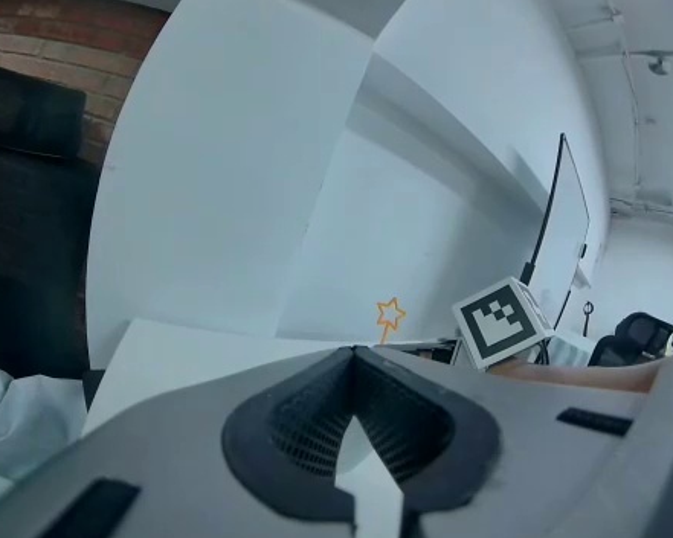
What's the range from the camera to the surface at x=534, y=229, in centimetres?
129.5 centimetres

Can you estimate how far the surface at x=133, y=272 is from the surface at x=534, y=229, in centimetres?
203.4 centimetres

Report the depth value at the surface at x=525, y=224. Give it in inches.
47.7 inches

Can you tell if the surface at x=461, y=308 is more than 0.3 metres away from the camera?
No

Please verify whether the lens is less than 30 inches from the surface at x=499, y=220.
No

